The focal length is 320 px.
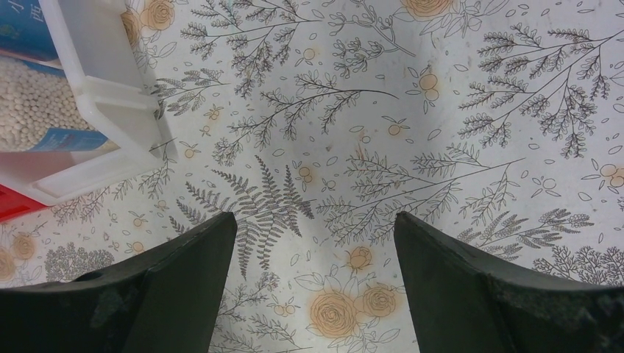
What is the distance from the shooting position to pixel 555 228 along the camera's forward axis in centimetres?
23.0

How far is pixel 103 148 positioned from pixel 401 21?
0.844 feet

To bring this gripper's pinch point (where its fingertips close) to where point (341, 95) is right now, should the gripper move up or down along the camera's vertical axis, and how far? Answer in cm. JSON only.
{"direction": "up", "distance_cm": 8.5}

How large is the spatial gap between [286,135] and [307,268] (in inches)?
4.47

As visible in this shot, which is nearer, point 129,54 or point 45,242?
point 129,54

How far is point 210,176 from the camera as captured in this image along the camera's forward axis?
0.282 m

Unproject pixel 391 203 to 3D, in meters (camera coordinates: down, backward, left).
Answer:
(0.018, -0.252, -0.060)

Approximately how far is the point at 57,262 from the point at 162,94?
0.707ft

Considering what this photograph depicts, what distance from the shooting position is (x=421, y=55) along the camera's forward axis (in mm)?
236

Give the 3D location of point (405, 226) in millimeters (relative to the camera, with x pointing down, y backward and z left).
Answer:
(19, -131, -37)

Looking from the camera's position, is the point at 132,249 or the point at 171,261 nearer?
the point at 171,261

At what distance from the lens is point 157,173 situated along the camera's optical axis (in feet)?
0.961

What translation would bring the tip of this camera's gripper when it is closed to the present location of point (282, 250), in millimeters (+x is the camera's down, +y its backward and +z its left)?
(43, -126, 27)

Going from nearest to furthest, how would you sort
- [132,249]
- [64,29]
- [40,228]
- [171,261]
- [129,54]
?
[171,261] → [64,29] → [129,54] → [132,249] → [40,228]

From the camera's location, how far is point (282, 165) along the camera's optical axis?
0.267 meters

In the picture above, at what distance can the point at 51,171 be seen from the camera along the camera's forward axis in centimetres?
28.1

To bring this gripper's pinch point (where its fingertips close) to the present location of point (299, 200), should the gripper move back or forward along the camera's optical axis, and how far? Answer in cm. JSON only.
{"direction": "forward", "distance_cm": 11.8}

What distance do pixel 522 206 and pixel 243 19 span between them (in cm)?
26.2

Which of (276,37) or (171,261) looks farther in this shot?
(276,37)

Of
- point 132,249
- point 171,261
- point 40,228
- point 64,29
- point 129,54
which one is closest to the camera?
point 171,261

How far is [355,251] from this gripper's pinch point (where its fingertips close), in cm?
12.5

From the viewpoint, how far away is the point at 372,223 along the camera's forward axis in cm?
25.7

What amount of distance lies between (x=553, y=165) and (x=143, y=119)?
31.8cm

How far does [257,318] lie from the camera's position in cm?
28.8

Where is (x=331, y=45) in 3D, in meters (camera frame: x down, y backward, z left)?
(-0.105, -0.248, -0.013)

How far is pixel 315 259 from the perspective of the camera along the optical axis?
0.270 metres

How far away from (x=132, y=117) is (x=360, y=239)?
0.675 feet
